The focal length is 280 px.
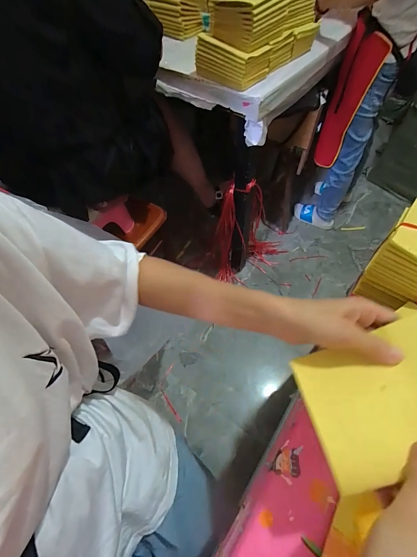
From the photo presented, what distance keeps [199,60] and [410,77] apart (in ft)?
2.22

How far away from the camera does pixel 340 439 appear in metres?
0.24

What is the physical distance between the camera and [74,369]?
0.36 metres

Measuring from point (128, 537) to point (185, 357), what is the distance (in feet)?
2.40

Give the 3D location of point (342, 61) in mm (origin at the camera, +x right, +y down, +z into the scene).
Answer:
(496, -795, 953)

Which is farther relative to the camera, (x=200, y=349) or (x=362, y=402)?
(x=200, y=349)

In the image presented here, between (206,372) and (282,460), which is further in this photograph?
(206,372)

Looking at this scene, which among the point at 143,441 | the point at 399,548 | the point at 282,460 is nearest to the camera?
the point at 399,548

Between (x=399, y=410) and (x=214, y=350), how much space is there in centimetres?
98.4

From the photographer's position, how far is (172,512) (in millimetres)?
478

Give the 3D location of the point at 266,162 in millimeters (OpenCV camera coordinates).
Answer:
(297, -574, 1328)

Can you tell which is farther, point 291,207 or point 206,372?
point 291,207

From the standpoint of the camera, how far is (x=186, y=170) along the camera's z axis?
105.1 centimetres

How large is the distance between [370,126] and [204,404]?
1.25m

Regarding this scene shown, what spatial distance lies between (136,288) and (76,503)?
0.27 m

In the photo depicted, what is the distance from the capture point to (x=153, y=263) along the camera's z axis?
36.7 centimetres

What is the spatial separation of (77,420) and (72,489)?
0.254 ft

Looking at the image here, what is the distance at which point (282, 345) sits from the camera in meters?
1.17

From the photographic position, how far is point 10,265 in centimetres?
23.8

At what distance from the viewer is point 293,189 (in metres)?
1.43

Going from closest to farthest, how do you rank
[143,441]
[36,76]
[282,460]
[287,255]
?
[282,460] < [143,441] < [36,76] < [287,255]

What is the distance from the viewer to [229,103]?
72.0 cm

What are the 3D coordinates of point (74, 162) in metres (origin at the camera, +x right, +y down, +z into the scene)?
(-0.334, -0.296, 0.722)
